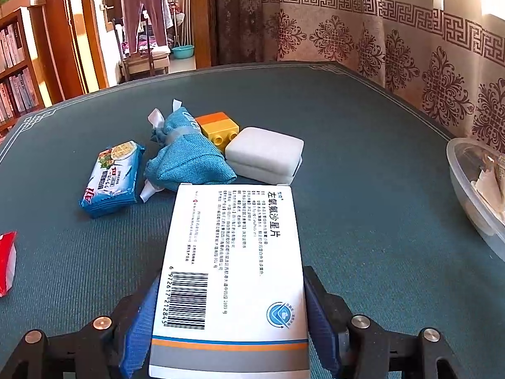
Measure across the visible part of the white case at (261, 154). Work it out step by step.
Physical size ≈ 6.4 cm
Edge pixels: (227, 145), (299, 165)
Size in pixels = sqrt((299 - 227)^2 + (165 - 145)^2) = 75 px
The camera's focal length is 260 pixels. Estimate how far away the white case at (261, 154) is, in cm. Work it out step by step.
Distance from the camera = focal length * physical size / size in pixels = 260 * 6.4 / 75 = 22.2 cm
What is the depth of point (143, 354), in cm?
8.0
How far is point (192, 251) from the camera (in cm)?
11.6
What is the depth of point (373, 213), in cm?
19.5
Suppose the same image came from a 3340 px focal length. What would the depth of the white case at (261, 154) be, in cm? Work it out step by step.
Distance from the camera = focal length * physical size / size in pixels = 3340 * 6.4 / 75 = 285.0 cm
